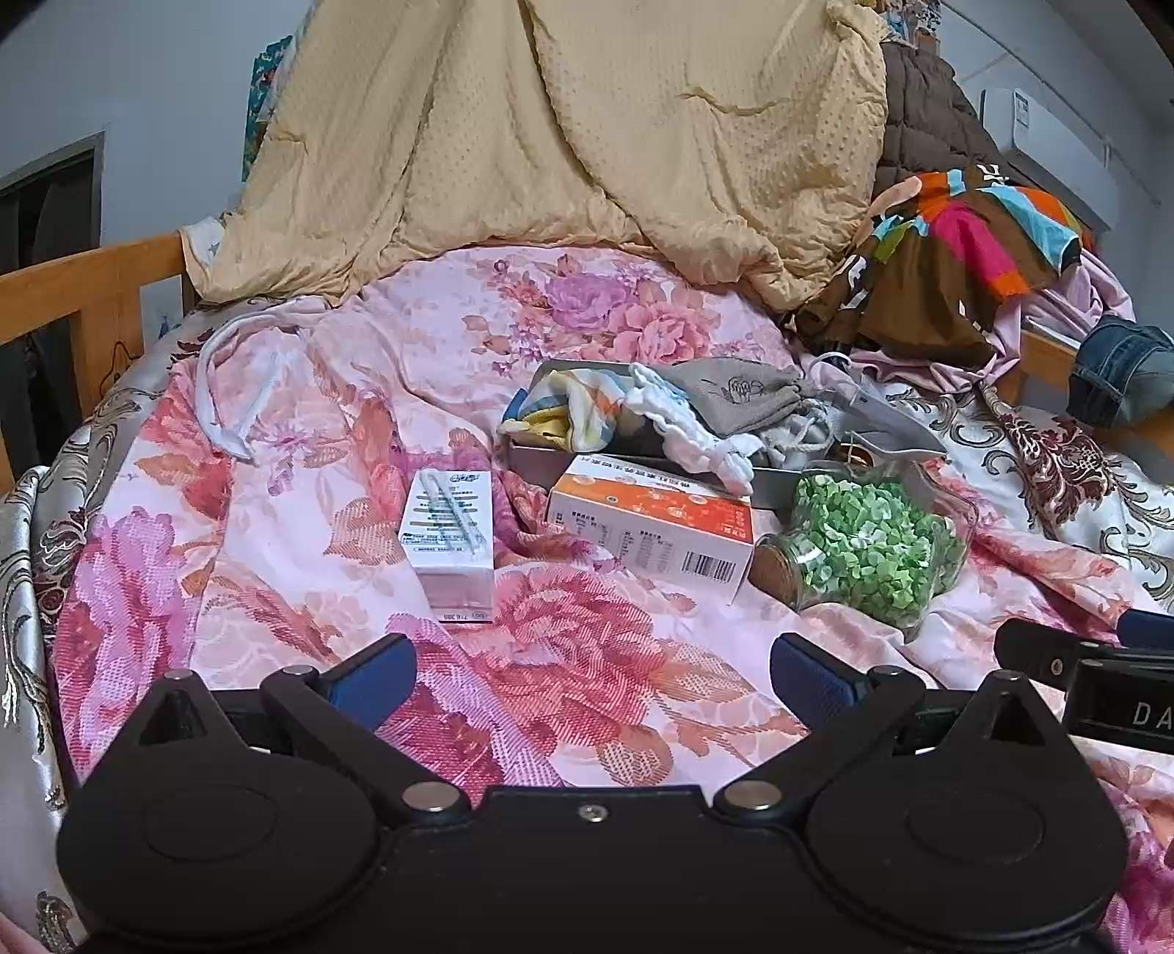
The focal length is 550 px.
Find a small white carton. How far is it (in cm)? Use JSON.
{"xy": [670, 528], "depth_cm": 31.2}
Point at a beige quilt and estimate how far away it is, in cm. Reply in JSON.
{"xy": [711, 137], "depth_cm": 87.0}
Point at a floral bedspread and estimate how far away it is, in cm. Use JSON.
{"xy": [234, 571], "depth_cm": 17.5}
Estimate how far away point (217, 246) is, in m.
0.526
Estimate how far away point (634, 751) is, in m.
0.193
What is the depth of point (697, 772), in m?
0.187
